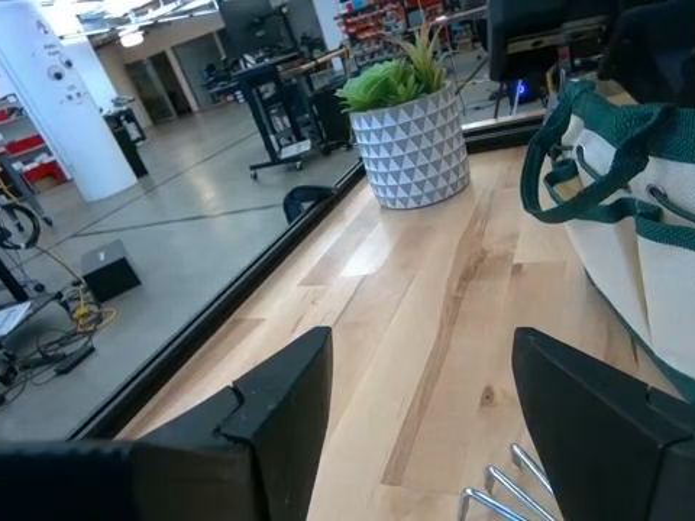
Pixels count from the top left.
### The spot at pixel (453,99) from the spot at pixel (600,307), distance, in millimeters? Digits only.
326

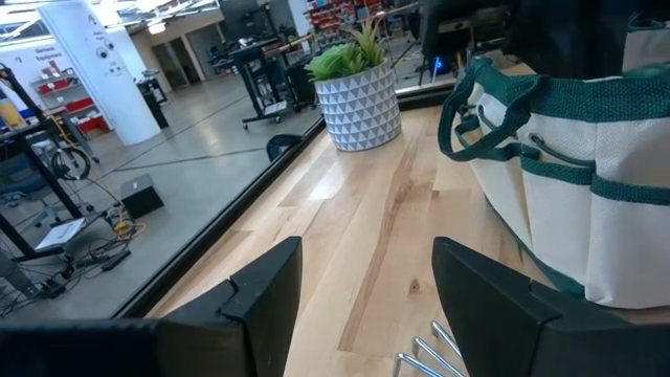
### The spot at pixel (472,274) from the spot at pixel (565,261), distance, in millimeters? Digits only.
178

